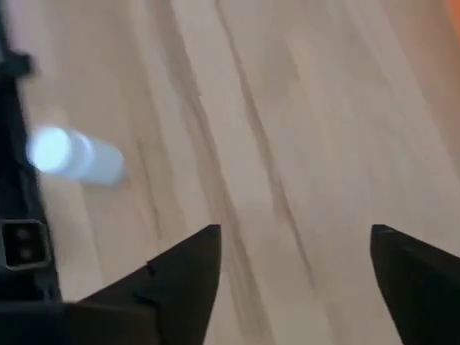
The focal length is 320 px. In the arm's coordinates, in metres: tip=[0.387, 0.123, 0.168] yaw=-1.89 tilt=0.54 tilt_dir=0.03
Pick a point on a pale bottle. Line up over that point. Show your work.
Pale bottle: pixel (73, 154)
Spot straight below the gripper: (314, 229)
Error right in the picture ≈ -0.184 m
Error up in the picture ≈ 0.058 m
Picture right, in the arm's axes = (cos(yaw), sin(yaw)) = (cos(-1.89), sin(-1.89)) = (-0.314, -0.949)
Picture up, in the arm's axes = (-sin(yaw), cos(yaw)) = (0.949, -0.314)
Move = error right * picture right + error up * picture up = -0.184 * (-0.314, -0.949) + 0.058 * (0.949, -0.314) = (0.113, 0.156) m
New position = tip + move = (0.387, 0.123) + (0.113, 0.156) = (0.500, 0.279) m
Length of the move = sqrt(0.113^2 + 0.156^2) = 0.193 m
Lined up already (within 0.02 m)? 0.193 >= 0.02, so no
